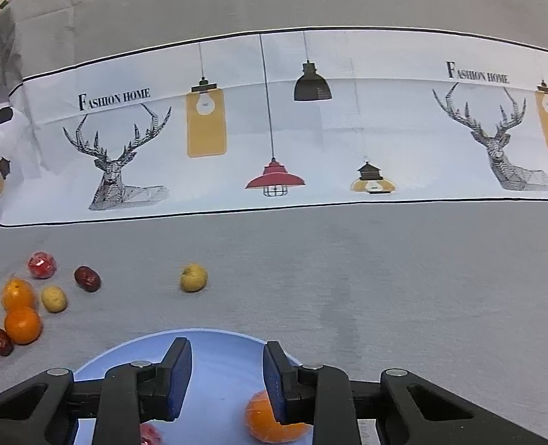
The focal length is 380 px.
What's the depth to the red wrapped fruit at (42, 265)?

That's 37.0 centimetres.

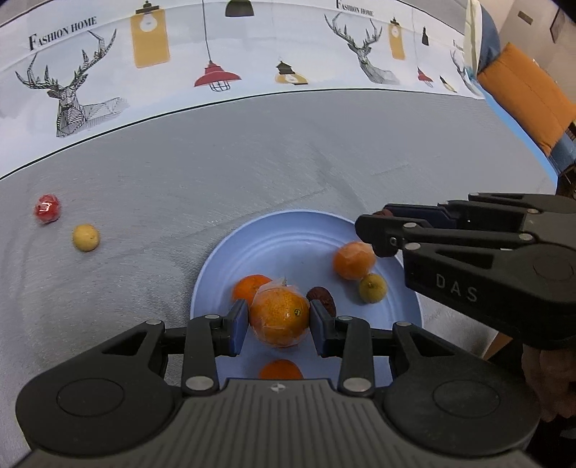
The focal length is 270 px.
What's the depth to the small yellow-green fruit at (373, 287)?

That's 22.5 centimetres.

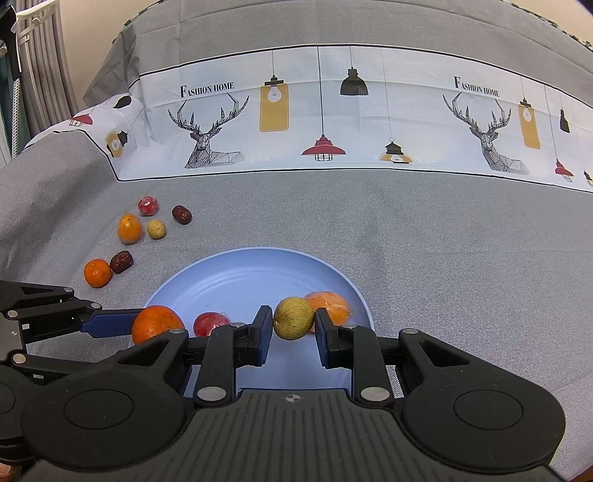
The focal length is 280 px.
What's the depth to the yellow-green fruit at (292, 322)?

That's 13.8 centimetres.

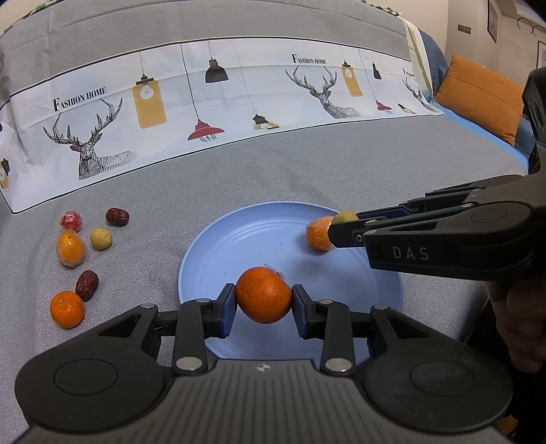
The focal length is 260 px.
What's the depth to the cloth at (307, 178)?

That's 38.1 centimetres.

